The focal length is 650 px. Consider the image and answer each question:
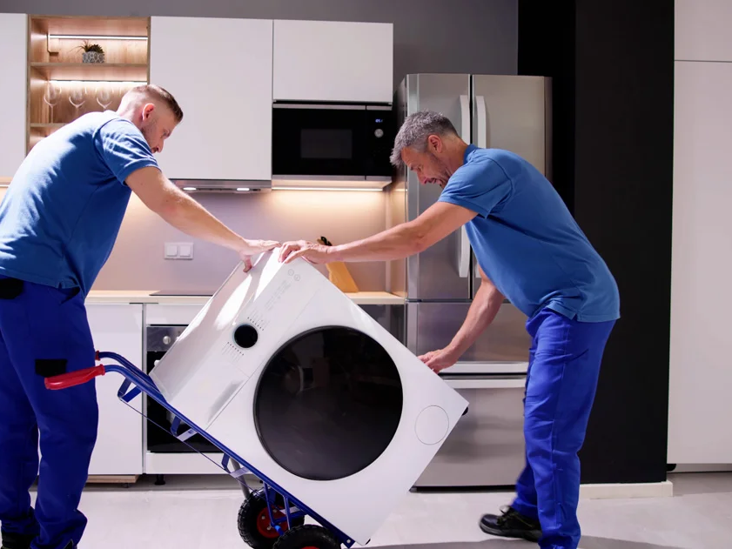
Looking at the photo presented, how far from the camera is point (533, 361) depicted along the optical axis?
78.8 inches

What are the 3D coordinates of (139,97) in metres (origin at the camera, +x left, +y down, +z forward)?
(0.65, -0.51, 1.83)

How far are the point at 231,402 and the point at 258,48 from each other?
1981 millimetres

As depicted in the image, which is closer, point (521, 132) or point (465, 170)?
point (465, 170)

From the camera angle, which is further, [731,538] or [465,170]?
[731,538]

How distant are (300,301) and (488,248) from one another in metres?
0.70

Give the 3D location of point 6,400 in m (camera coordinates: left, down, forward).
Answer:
(1.02, 0.36, 1.80)

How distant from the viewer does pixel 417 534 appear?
2.33 metres

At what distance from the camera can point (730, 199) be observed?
3.03 metres

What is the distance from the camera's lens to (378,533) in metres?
2.32

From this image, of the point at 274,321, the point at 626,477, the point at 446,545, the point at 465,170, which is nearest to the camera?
the point at 274,321

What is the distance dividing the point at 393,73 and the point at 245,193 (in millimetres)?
1015

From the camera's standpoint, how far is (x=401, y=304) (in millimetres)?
2880

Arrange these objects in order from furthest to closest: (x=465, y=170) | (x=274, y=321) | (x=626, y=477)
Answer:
(x=626, y=477)
(x=465, y=170)
(x=274, y=321)

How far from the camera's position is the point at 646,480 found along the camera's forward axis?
9.39 ft

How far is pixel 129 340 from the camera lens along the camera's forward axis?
2.74 metres

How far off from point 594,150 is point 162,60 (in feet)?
6.44

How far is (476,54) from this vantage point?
353 centimetres

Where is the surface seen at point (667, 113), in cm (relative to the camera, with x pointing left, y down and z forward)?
(-130, -69, 285)

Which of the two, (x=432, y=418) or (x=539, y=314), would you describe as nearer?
(x=432, y=418)

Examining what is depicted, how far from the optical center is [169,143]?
2933 mm

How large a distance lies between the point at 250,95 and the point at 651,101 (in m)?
1.77

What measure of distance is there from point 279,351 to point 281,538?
503 mm
